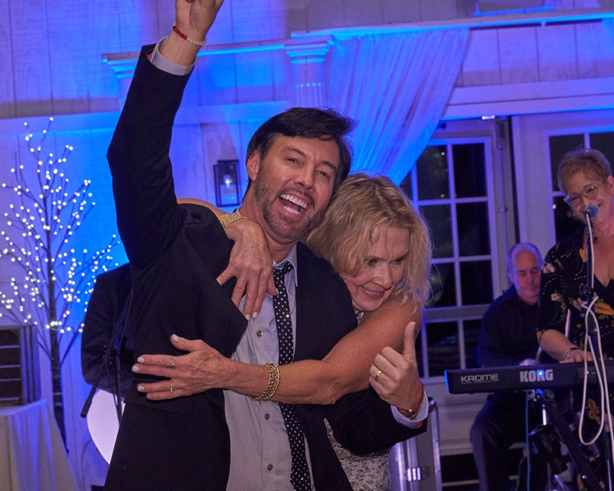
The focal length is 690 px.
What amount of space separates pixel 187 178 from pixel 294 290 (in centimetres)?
351

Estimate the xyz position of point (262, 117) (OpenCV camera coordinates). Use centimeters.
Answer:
(-32, -94, 506)

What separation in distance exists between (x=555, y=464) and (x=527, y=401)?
71 cm

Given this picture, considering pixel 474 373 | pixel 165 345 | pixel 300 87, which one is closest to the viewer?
pixel 165 345

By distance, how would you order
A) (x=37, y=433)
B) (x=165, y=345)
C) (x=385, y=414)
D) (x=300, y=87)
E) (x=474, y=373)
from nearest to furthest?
(x=165, y=345)
(x=385, y=414)
(x=474, y=373)
(x=37, y=433)
(x=300, y=87)

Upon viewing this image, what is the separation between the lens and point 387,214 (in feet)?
6.23

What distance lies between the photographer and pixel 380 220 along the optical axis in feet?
6.16

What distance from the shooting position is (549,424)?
314 cm

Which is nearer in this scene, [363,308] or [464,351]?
[363,308]

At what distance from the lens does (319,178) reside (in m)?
1.77

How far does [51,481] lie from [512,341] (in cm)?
291

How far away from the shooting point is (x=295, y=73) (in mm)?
4988

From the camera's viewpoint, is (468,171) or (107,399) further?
(468,171)

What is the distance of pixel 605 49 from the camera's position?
5141mm

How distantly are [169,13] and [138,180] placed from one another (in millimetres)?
4271

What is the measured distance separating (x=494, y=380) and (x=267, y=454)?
138cm

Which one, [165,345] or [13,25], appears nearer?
[165,345]

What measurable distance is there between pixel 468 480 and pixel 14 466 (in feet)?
10.2

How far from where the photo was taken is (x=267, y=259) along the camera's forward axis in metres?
1.59

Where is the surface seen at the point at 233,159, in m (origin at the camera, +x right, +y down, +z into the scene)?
(-0.54, -0.63, 5.08)

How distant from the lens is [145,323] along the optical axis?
141 cm

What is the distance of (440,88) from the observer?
5035mm

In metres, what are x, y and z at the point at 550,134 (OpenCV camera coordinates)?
(1.85, -0.84, 5.26)
